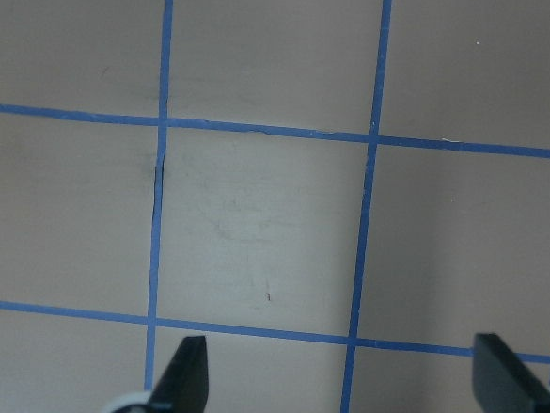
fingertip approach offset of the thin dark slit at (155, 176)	14in.
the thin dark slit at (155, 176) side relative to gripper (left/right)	Left.
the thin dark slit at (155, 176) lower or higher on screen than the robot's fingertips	Higher.
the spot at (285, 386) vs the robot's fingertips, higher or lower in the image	Lower.
